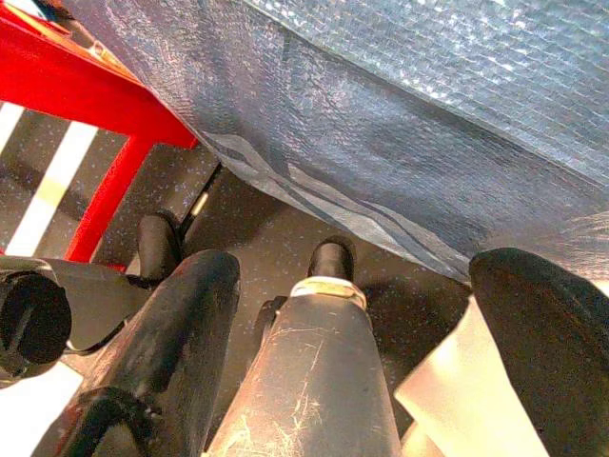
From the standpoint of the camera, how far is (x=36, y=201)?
66.3cm

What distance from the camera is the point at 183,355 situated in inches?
2.43

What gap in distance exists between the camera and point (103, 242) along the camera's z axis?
66.5cm

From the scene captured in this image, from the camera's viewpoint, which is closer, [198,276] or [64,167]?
[198,276]

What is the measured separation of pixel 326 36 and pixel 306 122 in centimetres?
6.0

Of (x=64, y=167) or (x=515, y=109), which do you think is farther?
(x=64, y=167)

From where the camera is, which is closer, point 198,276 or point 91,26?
point 198,276

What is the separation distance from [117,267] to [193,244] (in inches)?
5.66

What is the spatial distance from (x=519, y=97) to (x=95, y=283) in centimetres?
43.0

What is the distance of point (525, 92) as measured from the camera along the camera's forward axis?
95 millimetres

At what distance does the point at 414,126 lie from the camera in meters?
0.134

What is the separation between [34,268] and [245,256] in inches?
12.88

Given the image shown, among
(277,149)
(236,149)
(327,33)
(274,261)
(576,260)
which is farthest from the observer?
(274,261)

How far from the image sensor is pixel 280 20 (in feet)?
0.366

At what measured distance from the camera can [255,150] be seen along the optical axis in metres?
0.273

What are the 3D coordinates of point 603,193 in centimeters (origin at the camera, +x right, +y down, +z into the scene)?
(8.9, -0.9, 11.5)

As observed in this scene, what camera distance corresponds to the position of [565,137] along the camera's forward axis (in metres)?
0.102

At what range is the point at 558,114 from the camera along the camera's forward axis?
0.097 meters

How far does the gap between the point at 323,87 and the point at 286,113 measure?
0.036m

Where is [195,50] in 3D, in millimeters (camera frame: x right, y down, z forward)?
(-56, -88, 196)

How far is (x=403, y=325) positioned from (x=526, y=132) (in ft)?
1.769

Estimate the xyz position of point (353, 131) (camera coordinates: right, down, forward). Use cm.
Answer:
(2.0, -3.7, 15.6)

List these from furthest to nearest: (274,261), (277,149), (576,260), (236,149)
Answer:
(274,261), (236,149), (277,149), (576,260)
